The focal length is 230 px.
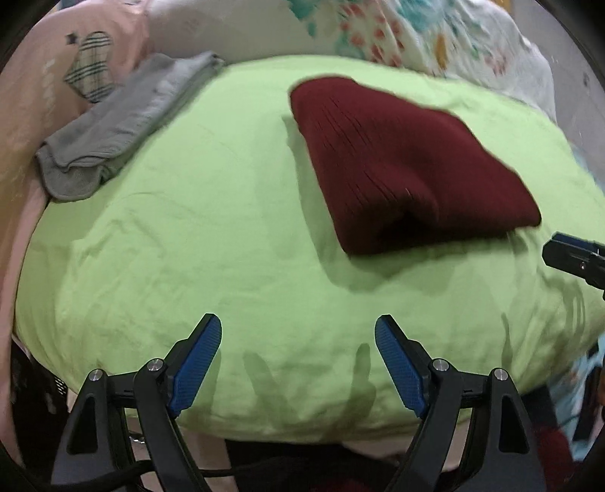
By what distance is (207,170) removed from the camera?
24.6 cm

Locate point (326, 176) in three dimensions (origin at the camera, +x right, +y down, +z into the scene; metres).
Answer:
(0.021, -0.057, 0.166)

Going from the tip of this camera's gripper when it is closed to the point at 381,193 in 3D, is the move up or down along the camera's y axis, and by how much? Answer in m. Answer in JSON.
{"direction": "up", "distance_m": 0.072}

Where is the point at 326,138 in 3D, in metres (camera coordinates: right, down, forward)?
(0.023, -0.092, 0.172)

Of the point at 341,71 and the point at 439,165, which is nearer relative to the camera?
the point at 439,165

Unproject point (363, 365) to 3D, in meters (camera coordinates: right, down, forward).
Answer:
(0.041, 0.069, 0.130)

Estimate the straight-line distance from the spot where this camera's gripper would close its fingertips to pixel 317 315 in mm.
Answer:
23

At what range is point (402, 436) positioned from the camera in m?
0.12

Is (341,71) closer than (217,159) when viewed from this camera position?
No

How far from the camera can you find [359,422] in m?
0.12

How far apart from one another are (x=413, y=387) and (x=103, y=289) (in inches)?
9.47

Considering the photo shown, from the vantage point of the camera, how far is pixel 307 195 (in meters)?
0.21

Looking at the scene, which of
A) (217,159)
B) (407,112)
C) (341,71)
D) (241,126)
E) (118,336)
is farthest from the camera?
(341,71)

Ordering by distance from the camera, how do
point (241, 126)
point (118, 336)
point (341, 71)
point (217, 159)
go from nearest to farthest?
point (118, 336) < point (217, 159) < point (241, 126) < point (341, 71)

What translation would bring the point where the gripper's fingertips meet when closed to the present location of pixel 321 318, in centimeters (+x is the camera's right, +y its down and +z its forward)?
(1.6, 0.7, 1.7)

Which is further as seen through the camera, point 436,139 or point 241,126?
point 241,126

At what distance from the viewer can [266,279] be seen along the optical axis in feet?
0.54

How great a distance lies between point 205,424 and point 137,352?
7.2 cm

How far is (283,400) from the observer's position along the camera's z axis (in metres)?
0.12

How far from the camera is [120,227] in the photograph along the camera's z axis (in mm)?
202

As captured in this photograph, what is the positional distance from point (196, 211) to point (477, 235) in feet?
0.87

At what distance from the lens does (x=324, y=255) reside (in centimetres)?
17.4

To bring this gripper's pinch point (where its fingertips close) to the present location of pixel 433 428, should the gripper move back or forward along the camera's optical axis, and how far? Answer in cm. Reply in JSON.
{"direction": "back", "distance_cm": 8.8}

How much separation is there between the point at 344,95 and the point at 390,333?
0.706ft

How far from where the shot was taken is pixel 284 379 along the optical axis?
13.0 cm

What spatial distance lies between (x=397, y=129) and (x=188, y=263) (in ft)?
0.64

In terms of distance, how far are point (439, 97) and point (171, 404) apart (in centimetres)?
63.6
